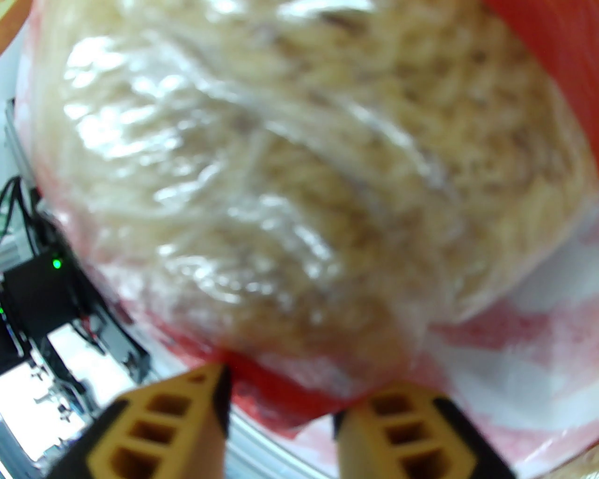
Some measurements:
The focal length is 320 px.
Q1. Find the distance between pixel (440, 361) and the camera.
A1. 77 mm

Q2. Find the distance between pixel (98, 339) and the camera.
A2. 225 mm

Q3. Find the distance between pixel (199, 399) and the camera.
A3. 65 mm

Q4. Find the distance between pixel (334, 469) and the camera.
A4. 127 mm

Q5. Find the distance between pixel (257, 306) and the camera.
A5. 81 mm

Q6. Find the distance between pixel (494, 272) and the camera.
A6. 61 mm

